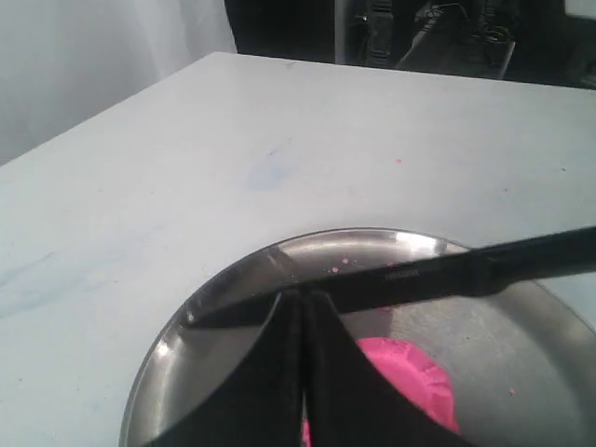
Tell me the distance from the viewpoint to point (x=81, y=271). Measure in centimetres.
Approx. 37.0 cm
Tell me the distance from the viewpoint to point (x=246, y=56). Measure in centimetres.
Approx. 80.9 cm
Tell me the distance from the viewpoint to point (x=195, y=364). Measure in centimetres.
Approx. 28.1 cm
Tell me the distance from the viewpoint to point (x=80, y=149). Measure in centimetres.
Approx. 55.4 cm
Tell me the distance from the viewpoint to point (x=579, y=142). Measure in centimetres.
Approx. 46.6 cm
